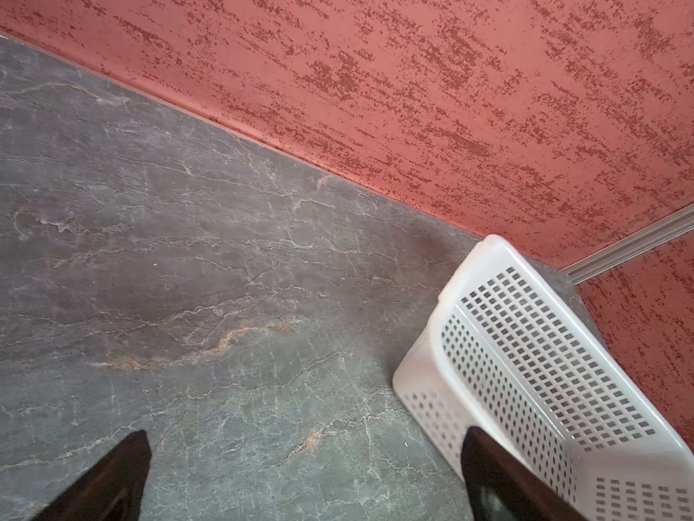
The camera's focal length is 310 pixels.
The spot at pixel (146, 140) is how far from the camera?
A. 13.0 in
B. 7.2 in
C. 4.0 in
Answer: A.
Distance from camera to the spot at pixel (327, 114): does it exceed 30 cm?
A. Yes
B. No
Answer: A.
